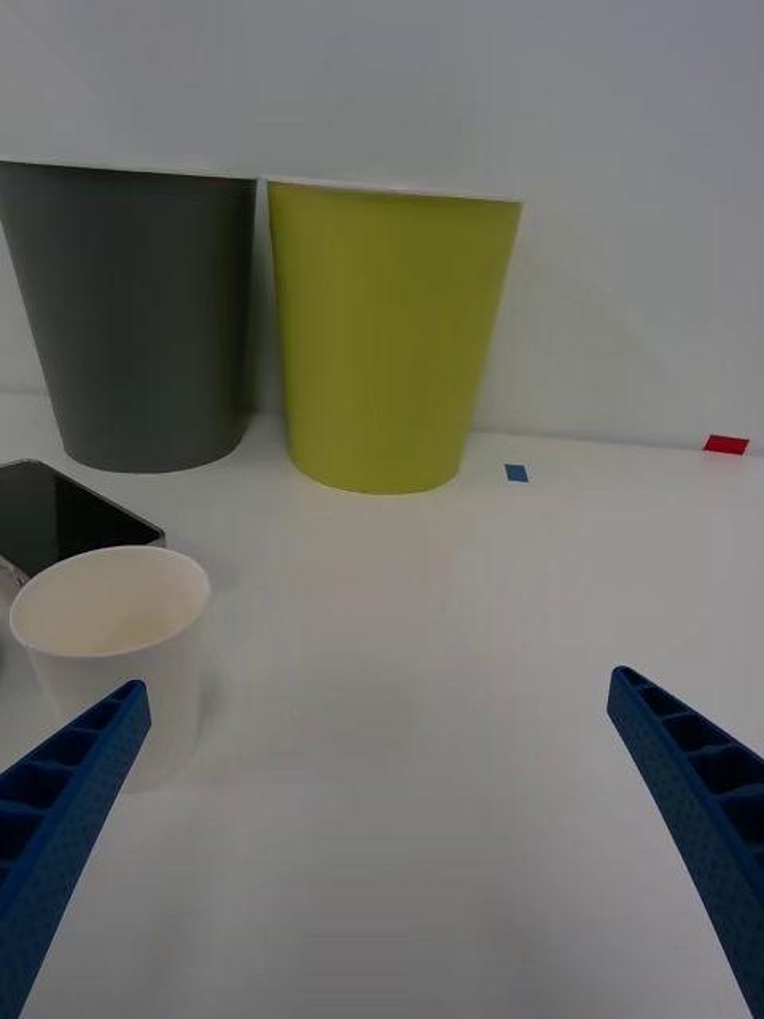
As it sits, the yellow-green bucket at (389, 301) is 0.220m tall.
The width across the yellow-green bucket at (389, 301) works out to 0.162m.
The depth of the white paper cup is 0.272m.
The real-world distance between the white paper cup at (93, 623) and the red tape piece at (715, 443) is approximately 0.639m.
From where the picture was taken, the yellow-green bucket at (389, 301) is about 0.435m away.
